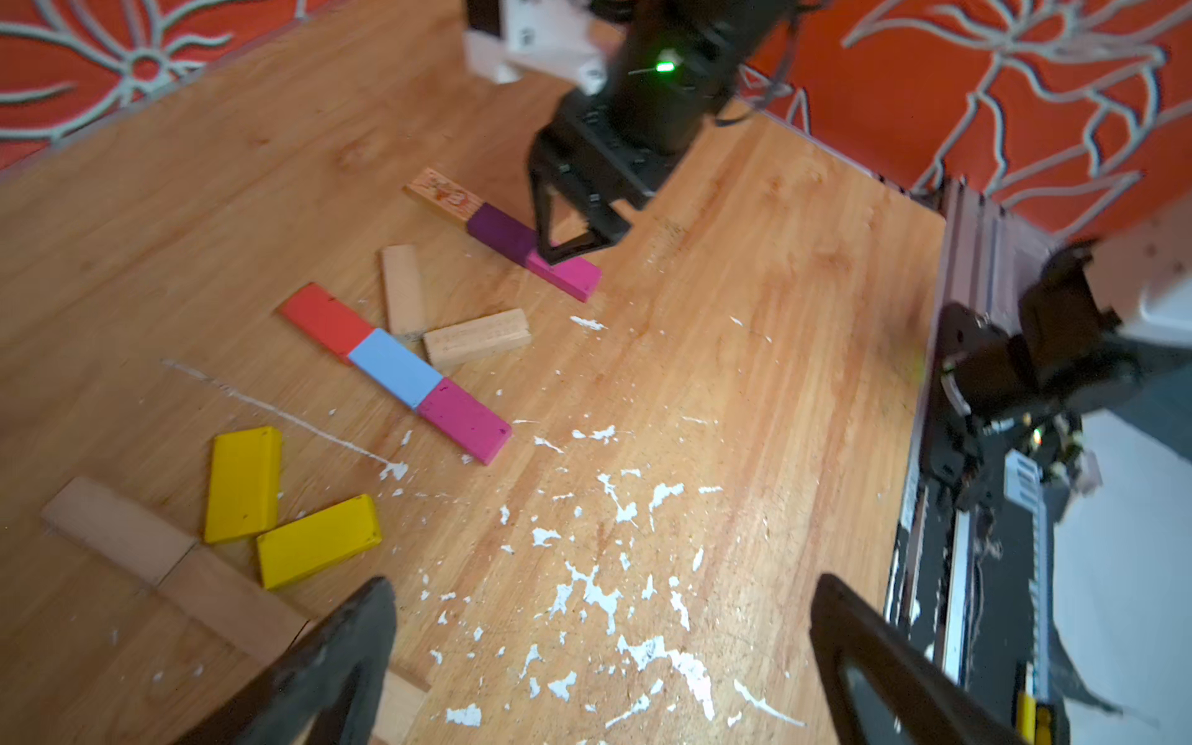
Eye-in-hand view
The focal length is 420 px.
Could you tell me how long the block seen at (395, 374) is in the real world, in m?
0.060
Depth of the block seen at (395, 374) from the viewer, in m?
0.291
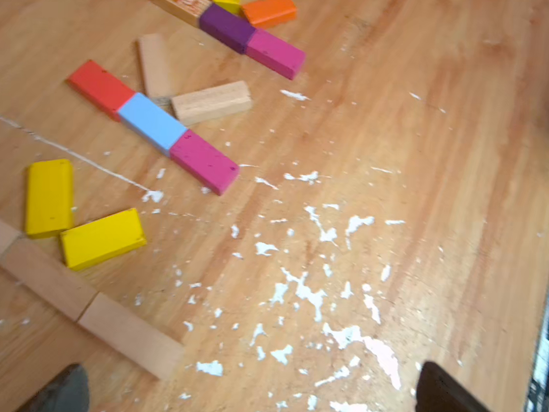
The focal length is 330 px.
Depth of the pale diagonal block seen at (155, 65) from the viewer, in m?
0.332
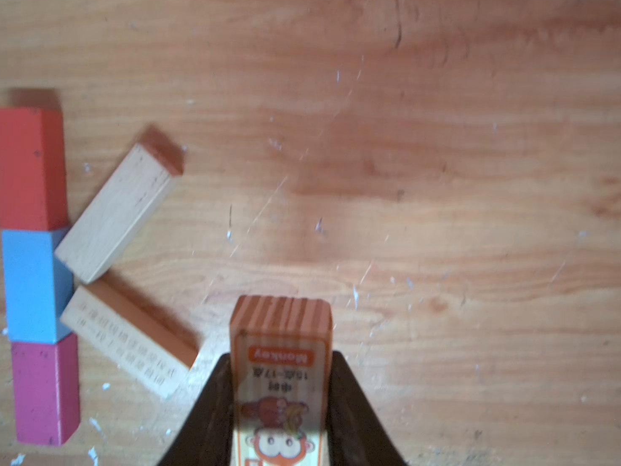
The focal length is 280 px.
Depth of the red block seen at (27, 168) from the viewer, in m?
0.152
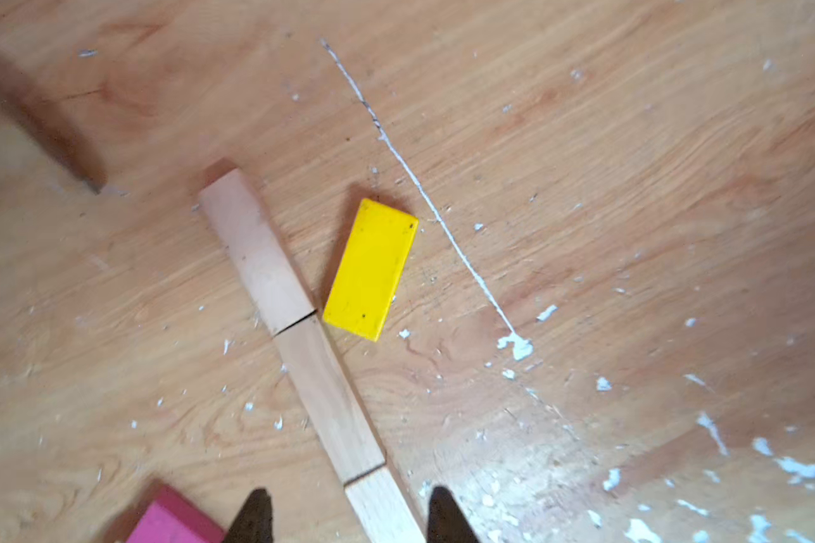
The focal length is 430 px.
Depth of the yellow block seen at (370, 267) from the viewer, in m?
0.204
